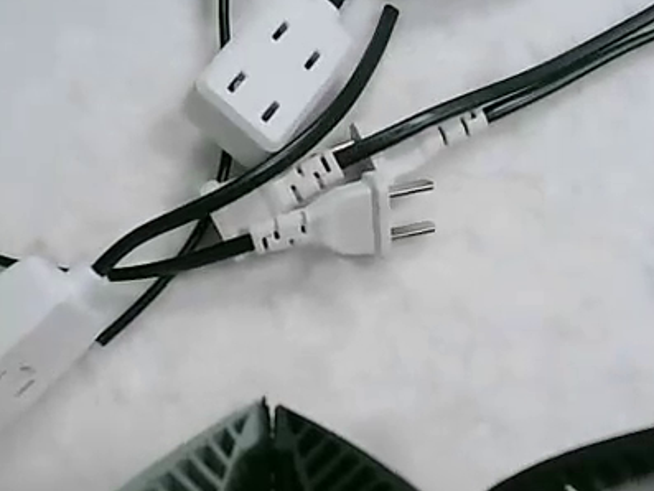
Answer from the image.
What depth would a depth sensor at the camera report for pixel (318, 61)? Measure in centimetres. About 21.3 cm.
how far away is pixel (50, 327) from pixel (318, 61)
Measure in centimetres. About 10.2 cm.
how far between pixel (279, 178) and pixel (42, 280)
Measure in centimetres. About 6.7 cm.
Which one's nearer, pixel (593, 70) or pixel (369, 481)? Pixel (369, 481).
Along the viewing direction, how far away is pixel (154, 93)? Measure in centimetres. About 23.6 cm.
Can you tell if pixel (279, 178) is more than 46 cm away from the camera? No.
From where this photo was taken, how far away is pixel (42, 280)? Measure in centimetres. About 18.8 cm.
